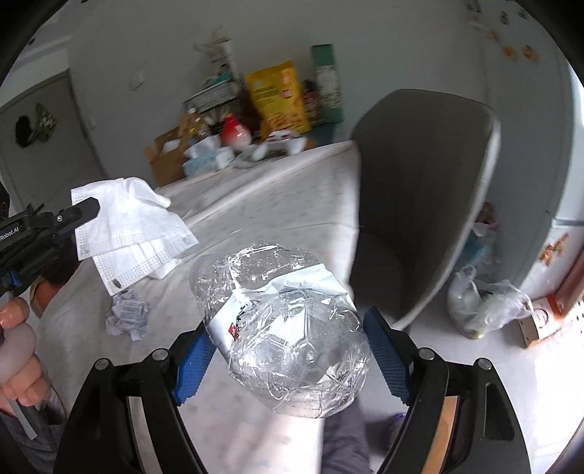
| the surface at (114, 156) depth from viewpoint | 120.7 cm |
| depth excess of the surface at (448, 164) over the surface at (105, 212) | 20.7 cm |
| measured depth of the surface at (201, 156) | 58.9 cm |
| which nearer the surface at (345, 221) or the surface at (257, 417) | the surface at (257, 417) |
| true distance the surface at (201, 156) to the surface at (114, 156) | 132.8 cm |
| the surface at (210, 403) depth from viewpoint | 15.4 cm |
